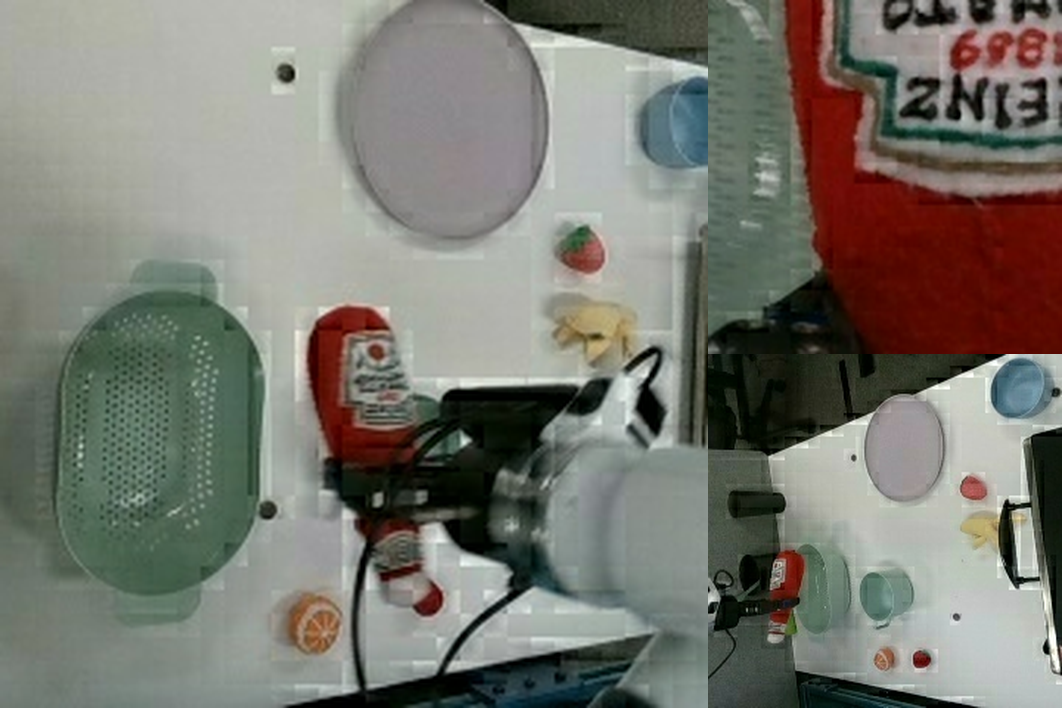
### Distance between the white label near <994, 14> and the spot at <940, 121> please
1.7cm.

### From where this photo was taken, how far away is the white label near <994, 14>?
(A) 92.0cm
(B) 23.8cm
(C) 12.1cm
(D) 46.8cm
(C)

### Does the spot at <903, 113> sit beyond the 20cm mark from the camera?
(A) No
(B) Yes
(A)

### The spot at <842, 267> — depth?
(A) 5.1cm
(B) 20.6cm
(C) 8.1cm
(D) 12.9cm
(D)

